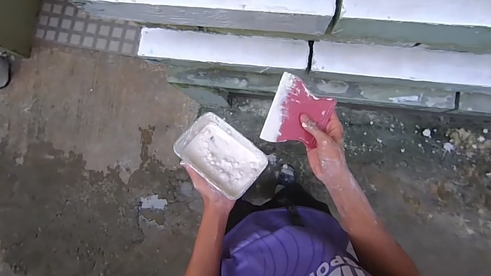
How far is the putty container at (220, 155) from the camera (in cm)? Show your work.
Edge pixels: (188, 128), (254, 181)
True span ≈ 17.4 cm
Span in the image = √((254 - 188)² + (181 - 128)²) = 85 px
Focal length ≈ 240 px
Distance from the camera = focal length · true span / span in the image = 240 · 17.4 / 85 = 49.1 cm
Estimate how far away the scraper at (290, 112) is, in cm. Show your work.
Edge pixels: (294, 74), (269, 142)
True span ≈ 13.0 cm
Span in the image = √((294 - 269)² + (142 - 74)²) = 72 px
Distance from the camera = focal length · true span / span in the image = 240 · 13.0 / 72 = 43.3 cm
